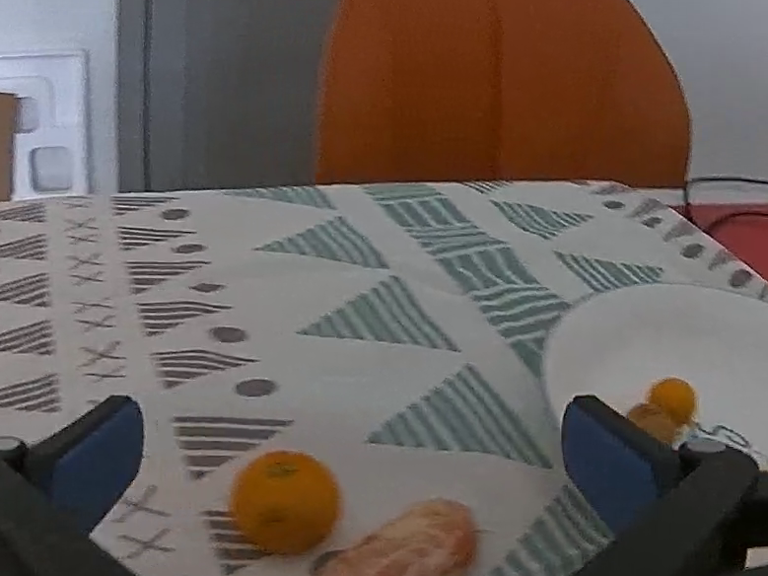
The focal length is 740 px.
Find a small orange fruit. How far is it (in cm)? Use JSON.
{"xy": [283, 505], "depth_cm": 23.6}
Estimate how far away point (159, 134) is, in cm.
165.8
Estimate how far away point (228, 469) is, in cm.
27.8
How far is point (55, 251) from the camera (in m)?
0.41
